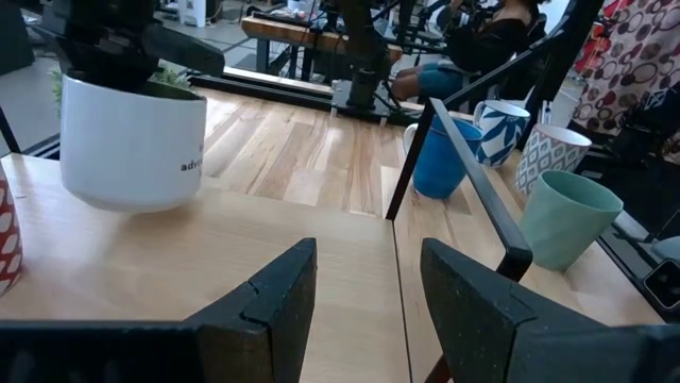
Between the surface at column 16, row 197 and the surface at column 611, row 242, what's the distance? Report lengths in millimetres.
704mm
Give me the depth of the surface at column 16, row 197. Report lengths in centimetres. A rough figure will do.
30cm
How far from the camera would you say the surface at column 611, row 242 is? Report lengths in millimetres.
493mm
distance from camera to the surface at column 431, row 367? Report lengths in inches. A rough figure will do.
11in
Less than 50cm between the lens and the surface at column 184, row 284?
yes
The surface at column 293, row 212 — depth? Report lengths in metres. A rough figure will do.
0.35m
